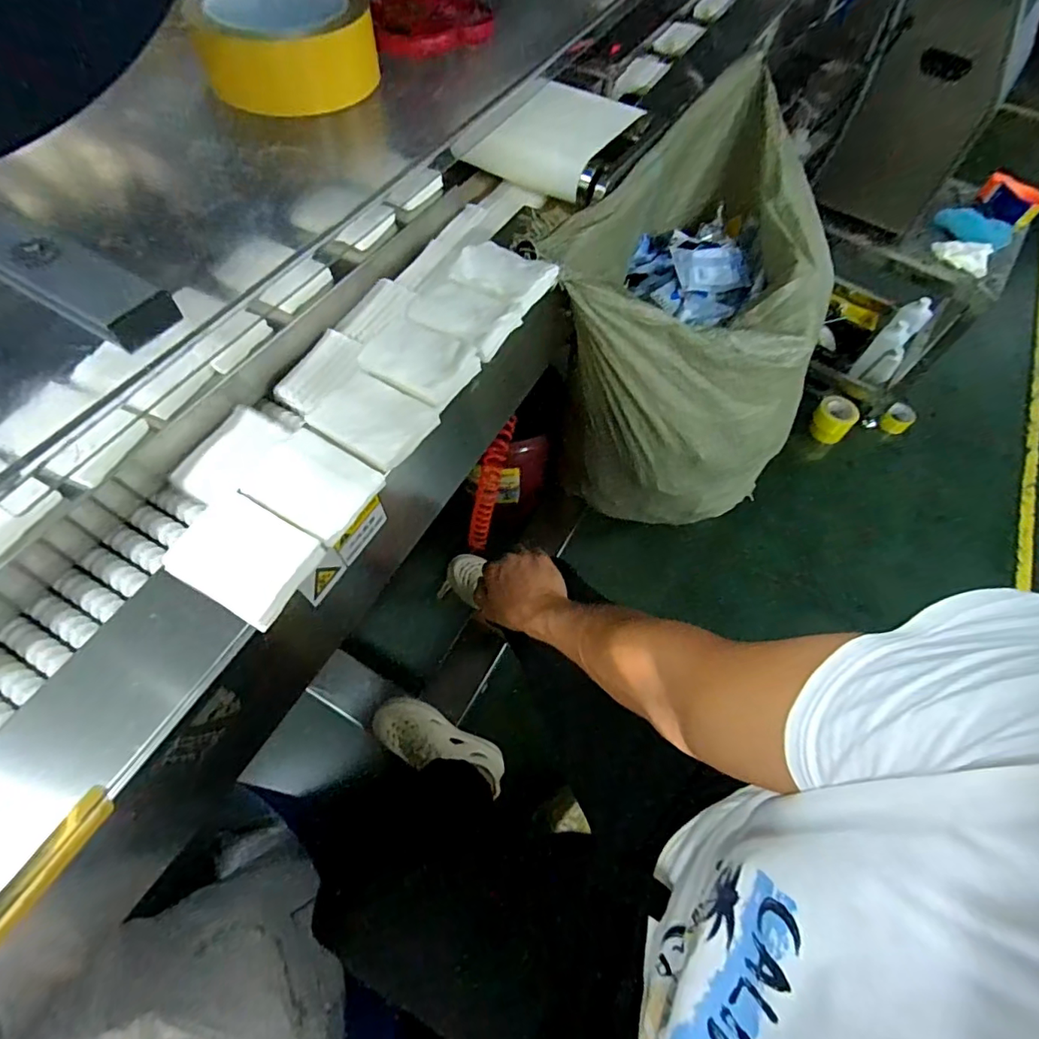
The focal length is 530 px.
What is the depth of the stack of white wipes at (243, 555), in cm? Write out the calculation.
Opposite edges: (191, 523), (296, 591)
Physical size ≈ 9.6 cm
Size in pixels = √((296 − 191)² + (591 − 523)²) = 125 px
Distance from the camera = focal length × physical size ÷ size in pixels = 530 × 9.6 ÷ 125 = 40.7 cm
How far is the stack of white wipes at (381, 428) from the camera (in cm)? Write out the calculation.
Opposite edges: (329, 392), (417, 447)
Physical size ≈ 9.4 cm
Size in pixels = √((417 − 329)² + (447 − 392)²) = 104 px
Distance from the camera = focal length × physical size ÷ size in pixels = 530 × 9.4 ÷ 104 = 47.9 cm
